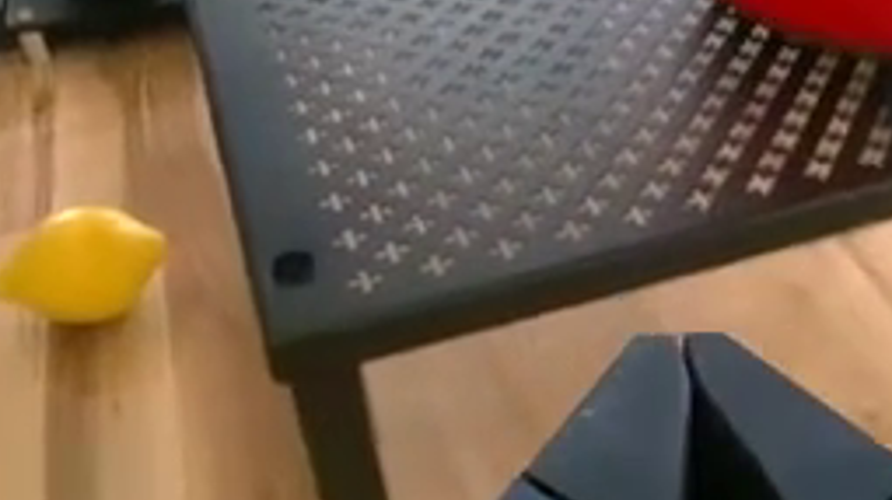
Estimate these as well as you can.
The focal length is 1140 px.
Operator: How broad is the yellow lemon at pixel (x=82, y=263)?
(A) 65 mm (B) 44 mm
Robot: (B)
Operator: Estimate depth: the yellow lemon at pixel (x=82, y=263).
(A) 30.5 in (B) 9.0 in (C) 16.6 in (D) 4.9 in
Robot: (C)
